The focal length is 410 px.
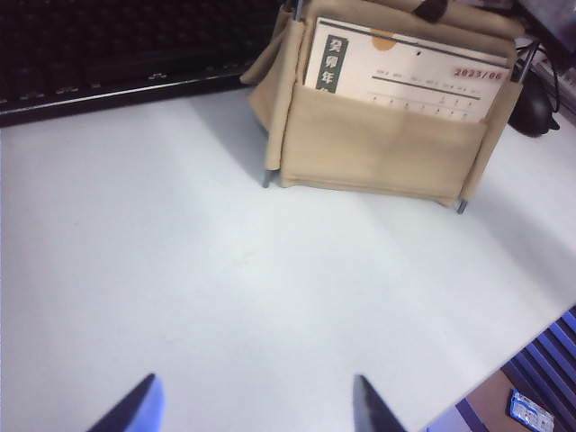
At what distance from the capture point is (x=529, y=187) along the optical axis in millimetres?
442

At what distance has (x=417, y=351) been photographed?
0.280 meters

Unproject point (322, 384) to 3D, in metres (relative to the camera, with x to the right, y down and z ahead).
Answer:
(0.016, 0.101, 0.247)

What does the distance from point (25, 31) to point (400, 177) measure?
31.3 centimetres

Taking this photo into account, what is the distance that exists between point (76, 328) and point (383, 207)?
0.247m

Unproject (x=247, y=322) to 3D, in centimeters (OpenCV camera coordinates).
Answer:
(-3.1, 6.6, 25.7)

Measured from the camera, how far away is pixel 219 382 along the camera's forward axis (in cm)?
23.1

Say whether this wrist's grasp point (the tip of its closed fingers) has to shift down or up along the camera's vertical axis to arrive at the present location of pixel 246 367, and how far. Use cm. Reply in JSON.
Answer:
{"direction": "down", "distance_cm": 5.0}

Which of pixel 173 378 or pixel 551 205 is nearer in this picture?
pixel 173 378

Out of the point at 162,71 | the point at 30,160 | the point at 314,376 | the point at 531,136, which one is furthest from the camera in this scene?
the point at 531,136

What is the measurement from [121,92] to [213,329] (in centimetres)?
20.5

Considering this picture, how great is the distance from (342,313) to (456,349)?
0.086 m

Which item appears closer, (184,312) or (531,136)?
(184,312)

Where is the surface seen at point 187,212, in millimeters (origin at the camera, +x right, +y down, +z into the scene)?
(-78, -3, 295)

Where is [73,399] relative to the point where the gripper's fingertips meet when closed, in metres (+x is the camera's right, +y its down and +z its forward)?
(-0.102, 0.054, 0.111)

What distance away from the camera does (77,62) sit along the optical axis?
1.014ft

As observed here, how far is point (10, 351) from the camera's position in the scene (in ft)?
0.691

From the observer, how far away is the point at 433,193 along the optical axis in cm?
35.8

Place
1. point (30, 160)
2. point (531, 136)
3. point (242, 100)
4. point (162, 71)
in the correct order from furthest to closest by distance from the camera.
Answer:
point (531, 136)
point (242, 100)
point (162, 71)
point (30, 160)

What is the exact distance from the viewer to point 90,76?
1.026 feet

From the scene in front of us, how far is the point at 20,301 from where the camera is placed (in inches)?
8.93

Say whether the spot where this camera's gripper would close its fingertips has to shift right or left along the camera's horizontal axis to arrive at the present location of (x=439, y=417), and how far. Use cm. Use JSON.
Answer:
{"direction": "right", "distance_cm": 10.0}

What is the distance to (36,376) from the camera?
0.680ft

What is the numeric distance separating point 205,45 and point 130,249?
0.667ft

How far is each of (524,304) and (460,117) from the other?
0.161 metres

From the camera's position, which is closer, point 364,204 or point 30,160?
point 30,160

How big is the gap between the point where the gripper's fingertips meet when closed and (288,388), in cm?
15.8
